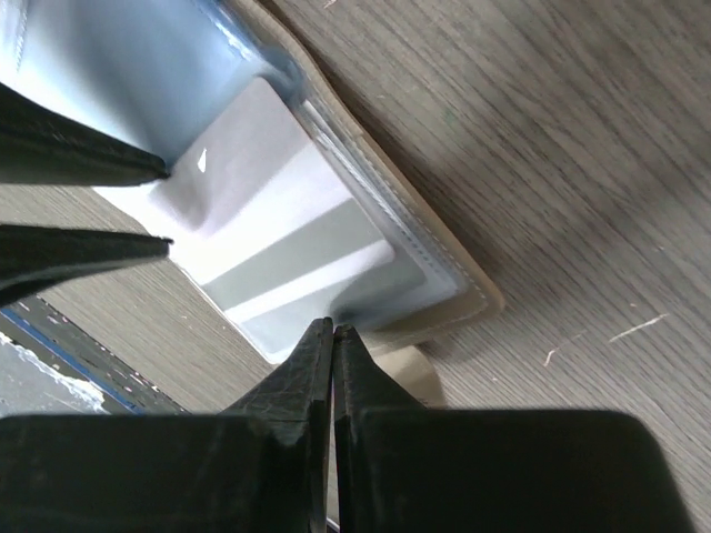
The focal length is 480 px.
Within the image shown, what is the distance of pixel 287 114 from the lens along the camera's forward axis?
0.119 m

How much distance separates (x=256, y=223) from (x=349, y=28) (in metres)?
0.064

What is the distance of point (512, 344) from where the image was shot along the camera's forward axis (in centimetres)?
14.4

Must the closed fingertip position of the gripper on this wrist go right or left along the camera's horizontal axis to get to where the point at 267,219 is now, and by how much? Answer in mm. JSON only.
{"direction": "left", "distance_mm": 19}

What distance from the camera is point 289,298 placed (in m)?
0.162

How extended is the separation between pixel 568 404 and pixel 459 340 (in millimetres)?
39

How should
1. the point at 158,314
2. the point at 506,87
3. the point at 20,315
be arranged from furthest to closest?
1. the point at 20,315
2. the point at 158,314
3. the point at 506,87

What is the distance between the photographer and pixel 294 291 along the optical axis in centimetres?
15.9

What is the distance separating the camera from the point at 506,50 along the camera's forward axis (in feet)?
0.302

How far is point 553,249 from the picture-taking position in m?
0.116

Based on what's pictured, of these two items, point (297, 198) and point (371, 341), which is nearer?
point (297, 198)

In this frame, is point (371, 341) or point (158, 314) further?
point (158, 314)

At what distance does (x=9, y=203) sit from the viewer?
22.2 cm

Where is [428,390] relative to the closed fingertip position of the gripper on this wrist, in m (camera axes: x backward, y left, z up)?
(-0.015, -0.032, -0.022)

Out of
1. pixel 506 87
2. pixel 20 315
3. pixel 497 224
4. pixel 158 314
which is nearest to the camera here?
pixel 506 87

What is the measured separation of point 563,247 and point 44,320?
0.321 meters

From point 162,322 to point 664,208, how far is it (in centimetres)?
21.3

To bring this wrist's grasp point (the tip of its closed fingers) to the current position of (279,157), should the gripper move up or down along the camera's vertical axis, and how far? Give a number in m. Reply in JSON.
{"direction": "up", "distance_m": 0.049}

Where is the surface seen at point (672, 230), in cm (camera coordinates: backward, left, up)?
(-10.2, -6.6, 0.8)

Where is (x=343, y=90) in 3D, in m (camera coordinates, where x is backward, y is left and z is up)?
(-0.111, 0.003, 0.041)

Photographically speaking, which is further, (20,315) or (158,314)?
(20,315)

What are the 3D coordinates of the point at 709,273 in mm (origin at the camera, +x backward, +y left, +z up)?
(-104, -76, -2)

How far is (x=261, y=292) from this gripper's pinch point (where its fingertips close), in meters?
0.032

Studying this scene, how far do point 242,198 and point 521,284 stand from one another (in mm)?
82

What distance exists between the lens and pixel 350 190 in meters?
0.127

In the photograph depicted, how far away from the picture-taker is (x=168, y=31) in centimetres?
11.7

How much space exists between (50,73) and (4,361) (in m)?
0.380
